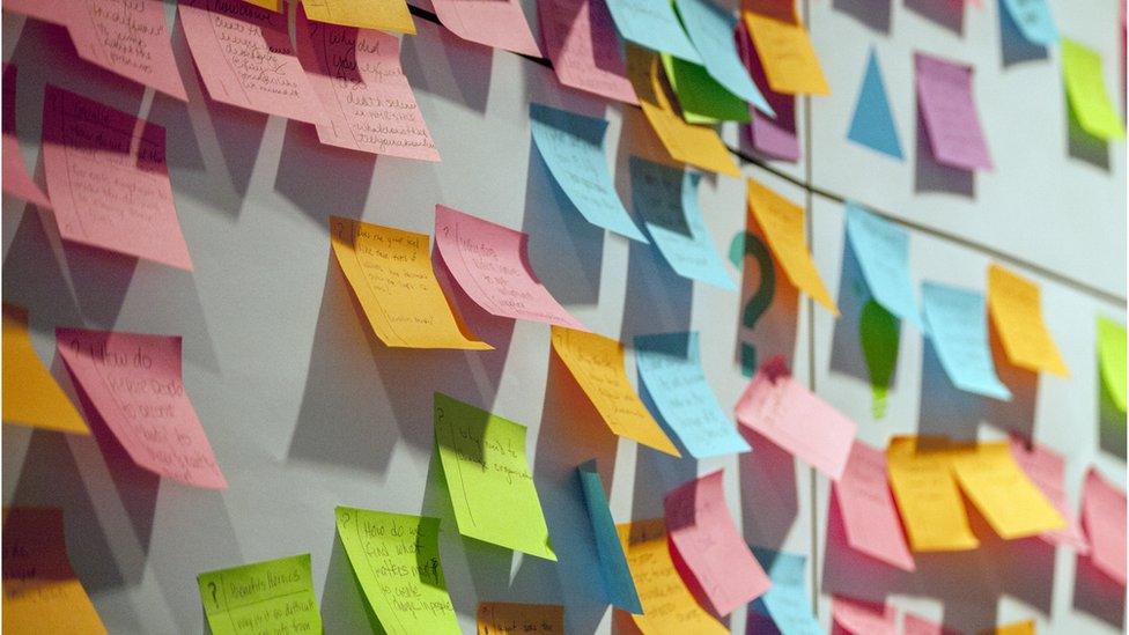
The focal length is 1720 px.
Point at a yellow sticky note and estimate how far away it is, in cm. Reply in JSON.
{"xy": [398, 286], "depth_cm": 82.6}
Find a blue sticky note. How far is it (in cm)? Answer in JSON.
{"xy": [607, 543], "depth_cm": 89.1}
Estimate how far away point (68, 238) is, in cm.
72.2
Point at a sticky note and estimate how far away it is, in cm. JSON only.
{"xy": [110, 179], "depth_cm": 74.1}
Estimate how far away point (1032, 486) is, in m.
1.146
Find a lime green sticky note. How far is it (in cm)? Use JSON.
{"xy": [489, 478], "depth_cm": 85.2}
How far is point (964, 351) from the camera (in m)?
1.133
